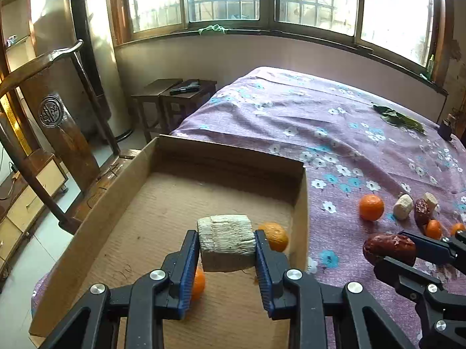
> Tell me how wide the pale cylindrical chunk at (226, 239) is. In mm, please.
I'd say 30 mm.
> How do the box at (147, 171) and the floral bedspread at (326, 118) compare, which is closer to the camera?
the box
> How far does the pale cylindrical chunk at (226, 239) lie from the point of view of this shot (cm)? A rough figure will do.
Depth: 11 cm.
